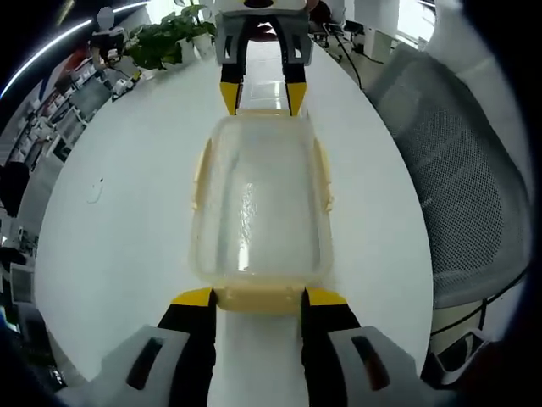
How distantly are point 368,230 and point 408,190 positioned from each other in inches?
3.89

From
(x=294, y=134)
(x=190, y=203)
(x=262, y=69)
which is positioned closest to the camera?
(x=294, y=134)

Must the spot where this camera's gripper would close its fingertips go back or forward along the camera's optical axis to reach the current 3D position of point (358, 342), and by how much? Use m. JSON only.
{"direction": "back", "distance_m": 0.076}

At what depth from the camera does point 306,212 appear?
0.150 m

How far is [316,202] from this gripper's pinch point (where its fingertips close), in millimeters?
75

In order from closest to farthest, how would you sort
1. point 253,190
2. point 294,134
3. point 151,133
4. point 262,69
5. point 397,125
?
1. point 253,190
2. point 294,134
3. point 397,125
4. point 151,133
5. point 262,69

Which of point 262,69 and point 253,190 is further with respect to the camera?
point 262,69

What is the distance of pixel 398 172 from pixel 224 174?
0.782ft

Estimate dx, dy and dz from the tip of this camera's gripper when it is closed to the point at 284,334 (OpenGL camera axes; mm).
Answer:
(20, -80, -22)

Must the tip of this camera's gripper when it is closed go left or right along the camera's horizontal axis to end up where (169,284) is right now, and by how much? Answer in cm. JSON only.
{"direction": "left", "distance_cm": 11.4}

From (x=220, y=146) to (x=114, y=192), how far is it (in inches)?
10.39

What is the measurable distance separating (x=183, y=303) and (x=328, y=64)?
601 mm

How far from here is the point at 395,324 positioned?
12.9 centimetres

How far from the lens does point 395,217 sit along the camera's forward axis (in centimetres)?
18.3

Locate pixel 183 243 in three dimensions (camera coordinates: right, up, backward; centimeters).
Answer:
(-10.1, -4.7, -19.8)

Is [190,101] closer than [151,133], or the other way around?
[151,133]

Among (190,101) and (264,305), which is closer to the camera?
(264,305)

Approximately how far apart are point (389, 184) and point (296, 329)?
8.37 inches

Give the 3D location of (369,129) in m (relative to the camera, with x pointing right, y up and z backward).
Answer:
(0.175, 0.129, -0.249)

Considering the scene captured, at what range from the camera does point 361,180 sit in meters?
0.210

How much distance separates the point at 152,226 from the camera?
0.698 feet

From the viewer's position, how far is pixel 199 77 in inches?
16.17

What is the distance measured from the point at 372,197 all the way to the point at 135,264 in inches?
12.90

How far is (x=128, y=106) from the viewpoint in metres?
0.441

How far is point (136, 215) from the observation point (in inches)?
8.82

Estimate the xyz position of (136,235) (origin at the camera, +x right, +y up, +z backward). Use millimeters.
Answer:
(-190, -44, -210)

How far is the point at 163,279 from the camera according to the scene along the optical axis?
18.1 cm
